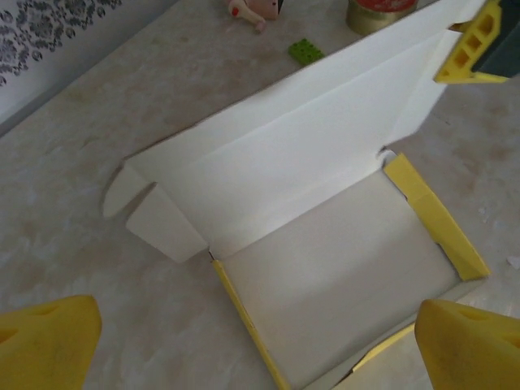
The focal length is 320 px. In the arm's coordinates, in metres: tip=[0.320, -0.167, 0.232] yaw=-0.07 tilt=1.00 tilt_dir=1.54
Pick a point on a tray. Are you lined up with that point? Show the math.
Tray: pixel (341, 269)
Where the gripper would land if lowered vertically: (272, 364)
Offset right in the picture: about 0.070 m
Offset up in the picture: about 0.085 m
Picture right, in the arm's axes = (cos(yaw), sin(yaw)) = (cos(-0.07), sin(-0.07)) = (0.998, -0.070)
Picture up, in the arm's axes = (-sin(yaw), cos(yaw)) = (0.070, 0.998)
Move = offset right * picture right + offset up * picture up = 0.070 * (0.998, -0.070) + 0.085 * (0.070, 0.998) = (0.076, 0.080) m
Goal = tip + move = (0.320, -0.167) + (0.076, 0.080) = (0.396, -0.087) m
Distance to move = sqrt(0.076^2 + 0.080^2) = 0.110 m
Lined up (within 0.02 m)? 0.110 >= 0.02, so no
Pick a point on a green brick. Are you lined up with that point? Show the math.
Green brick: pixel (306, 50)
Where the gripper would land if lowered vertically: (272, 364)
Offset right in the picture: about 0.060 m
Offset up in the picture: about 0.402 m
Picture right, in the arm's axes = (cos(yaw), sin(yaw)) = (cos(-0.07), sin(-0.07)) = (0.998, -0.070)
Picture up, in the arm's axes = (-sin(yaw), cos(yaw)) = (0.070, 0.998)
Move = offset right * picture right + offset up * picture up = 0.060 * (0.998, -0.070) + 0.402 * (0.070, 0.998) = (0.088, 0.397) m
Goal = tip + move = (0.320, -0.167) + (0.088, 0.397) = (0.408, 0.230) m
Distance to move = sqrt(0.088^2 + 0.397^2) = 0.407 m
Lined up (within 0.02 m)? 0.407 >= 0.02, so no
